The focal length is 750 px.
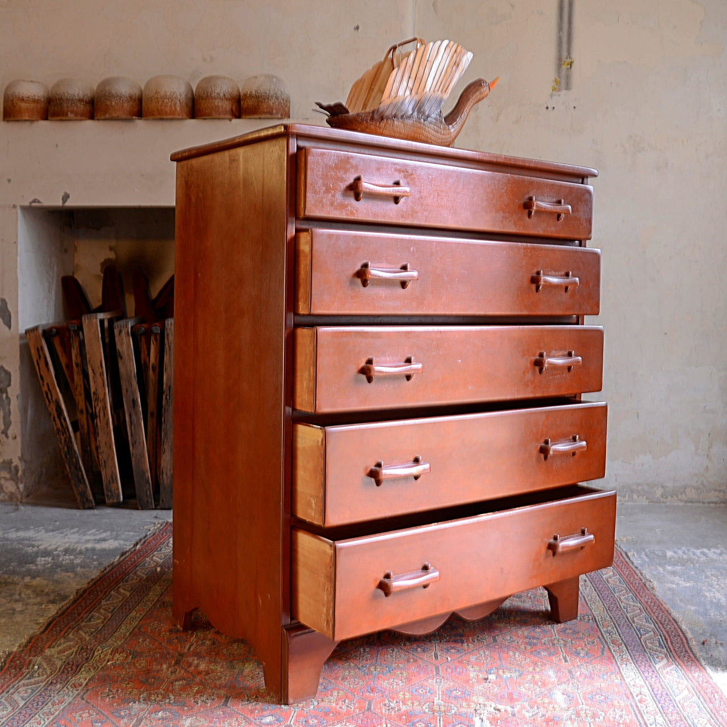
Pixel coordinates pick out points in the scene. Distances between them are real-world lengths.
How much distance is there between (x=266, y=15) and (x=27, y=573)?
83.2 inches

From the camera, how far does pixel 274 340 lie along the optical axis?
1.48 meters

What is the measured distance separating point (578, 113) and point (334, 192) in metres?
1.92

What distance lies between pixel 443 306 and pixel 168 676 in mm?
990

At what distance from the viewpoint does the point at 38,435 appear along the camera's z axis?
3152mm

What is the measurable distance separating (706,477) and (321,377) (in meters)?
2.32

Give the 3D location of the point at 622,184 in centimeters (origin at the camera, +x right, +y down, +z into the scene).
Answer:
(105, -73, 304)

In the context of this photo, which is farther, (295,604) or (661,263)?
(661,263)

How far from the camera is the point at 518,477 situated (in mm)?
1742

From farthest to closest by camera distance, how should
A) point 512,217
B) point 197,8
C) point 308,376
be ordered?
point 197,8
point 512,217
point 308,376

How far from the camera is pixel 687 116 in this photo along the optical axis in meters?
3.01

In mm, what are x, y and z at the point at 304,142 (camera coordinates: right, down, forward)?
(-115, -428, 1449)

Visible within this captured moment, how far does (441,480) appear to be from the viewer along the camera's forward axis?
5.28 ft

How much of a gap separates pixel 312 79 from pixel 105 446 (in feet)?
5.30

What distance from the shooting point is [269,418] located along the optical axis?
151 centimetres

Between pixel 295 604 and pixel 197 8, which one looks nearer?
pixel 295 604

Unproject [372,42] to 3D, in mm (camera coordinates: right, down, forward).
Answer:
(33, -1207, 2814)

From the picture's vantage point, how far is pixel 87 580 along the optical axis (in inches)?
84.9

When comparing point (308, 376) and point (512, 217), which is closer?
point (308, 376)

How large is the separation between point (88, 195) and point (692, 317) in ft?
8.06

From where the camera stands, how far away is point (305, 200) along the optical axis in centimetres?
143

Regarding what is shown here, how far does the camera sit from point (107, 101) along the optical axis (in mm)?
2773

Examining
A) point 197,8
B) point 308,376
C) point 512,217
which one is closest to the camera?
point 308,376
